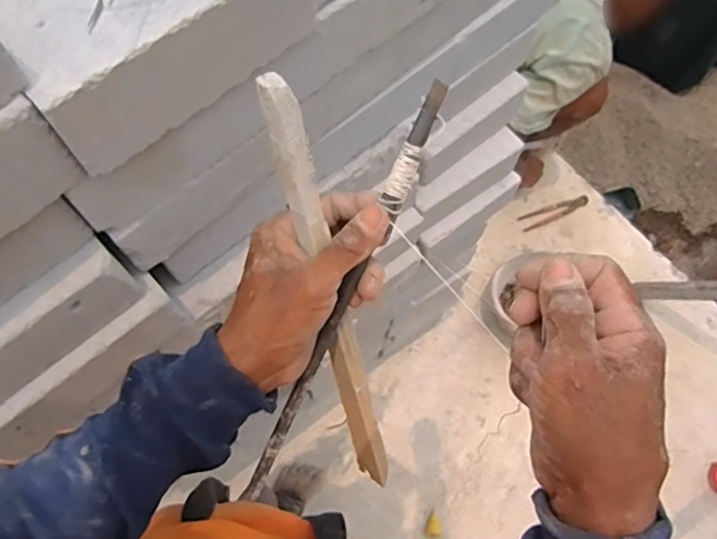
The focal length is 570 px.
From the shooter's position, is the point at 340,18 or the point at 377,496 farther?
the point at 377,496

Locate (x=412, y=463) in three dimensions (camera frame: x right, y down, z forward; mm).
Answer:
(137, 488, 1437)

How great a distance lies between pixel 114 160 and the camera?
0.376m

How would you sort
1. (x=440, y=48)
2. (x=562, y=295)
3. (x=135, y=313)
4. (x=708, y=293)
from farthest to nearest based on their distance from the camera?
(x=708, y=293) → (x=440, y=48) → (x=135, y=313) → (x=562, y=295)

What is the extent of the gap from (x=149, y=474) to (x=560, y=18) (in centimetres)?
123.1

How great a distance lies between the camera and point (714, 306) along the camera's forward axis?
64.90 inches

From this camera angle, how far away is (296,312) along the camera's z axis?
0.321m

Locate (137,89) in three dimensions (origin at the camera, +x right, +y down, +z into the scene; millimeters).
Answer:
(-135, -110, 351)

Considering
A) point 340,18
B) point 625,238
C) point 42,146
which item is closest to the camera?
point 42,146

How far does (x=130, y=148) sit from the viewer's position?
379 mm

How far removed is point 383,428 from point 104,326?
108.0cm

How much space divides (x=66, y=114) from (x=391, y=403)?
1279 mm

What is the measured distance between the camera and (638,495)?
0.822 ft

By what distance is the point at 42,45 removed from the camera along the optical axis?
13.02 inches

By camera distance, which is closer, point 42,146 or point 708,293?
point 42,146

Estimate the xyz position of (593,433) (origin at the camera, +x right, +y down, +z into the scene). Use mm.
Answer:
(103, 71, 250)

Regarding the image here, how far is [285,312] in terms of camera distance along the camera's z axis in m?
0.321

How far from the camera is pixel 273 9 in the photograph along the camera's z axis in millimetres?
385

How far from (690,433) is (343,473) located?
0.927 m

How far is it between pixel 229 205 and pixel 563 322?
0.352 m

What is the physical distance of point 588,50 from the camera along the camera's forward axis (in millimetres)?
1244

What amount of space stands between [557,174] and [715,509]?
1.014 metres
